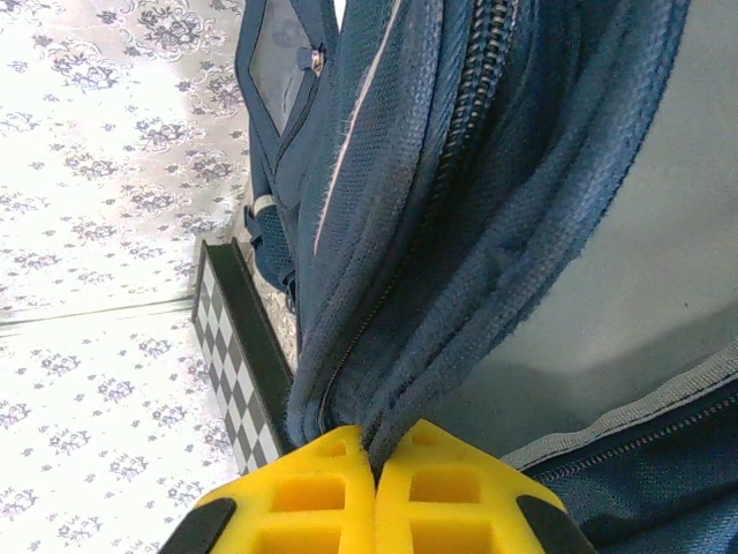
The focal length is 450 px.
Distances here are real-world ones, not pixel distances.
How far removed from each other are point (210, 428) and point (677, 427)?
0.676 metres

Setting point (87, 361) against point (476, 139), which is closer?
point (476, 139)

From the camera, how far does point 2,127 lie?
0.382 metres

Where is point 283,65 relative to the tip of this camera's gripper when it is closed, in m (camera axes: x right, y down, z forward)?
(-0.059, -0.175, 0.202)

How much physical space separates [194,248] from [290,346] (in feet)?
0.866

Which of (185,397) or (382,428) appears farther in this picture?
(185,397)

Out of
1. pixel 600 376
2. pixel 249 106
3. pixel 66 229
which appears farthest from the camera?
pixel 66 229

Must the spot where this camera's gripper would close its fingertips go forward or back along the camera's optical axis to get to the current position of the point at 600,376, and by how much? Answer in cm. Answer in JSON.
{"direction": "forward", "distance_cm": 4.4}

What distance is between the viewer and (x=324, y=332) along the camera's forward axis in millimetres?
87

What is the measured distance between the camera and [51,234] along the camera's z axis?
0.513 metres

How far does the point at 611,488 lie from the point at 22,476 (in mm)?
689

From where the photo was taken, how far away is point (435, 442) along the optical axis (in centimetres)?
8.1

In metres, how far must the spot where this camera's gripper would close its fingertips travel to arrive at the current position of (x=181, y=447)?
0.652

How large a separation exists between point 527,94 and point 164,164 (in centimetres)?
49.7

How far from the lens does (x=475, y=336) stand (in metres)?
0.065

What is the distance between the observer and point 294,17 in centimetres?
27.3

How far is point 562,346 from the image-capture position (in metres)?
0.144

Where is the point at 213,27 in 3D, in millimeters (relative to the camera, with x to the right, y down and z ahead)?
(-133, -210, 376)

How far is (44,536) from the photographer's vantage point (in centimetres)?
53.6

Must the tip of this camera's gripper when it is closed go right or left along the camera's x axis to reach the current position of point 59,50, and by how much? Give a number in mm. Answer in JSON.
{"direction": "left", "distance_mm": 243}

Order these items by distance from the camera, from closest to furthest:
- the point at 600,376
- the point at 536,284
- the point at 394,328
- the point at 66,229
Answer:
the point at 536,284 < the point at 394,328 < the point at 600,376 < the point at 66,229

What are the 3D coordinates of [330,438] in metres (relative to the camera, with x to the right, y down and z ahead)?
(-0.008, 0.030, 0.083)

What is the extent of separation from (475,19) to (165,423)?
0.713m

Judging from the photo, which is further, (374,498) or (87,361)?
(87,361)

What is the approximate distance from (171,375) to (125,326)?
10.7cm

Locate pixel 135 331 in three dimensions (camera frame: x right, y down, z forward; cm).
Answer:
(-36.9, 8.6, 70.0)

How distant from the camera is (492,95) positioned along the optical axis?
2.69 inches
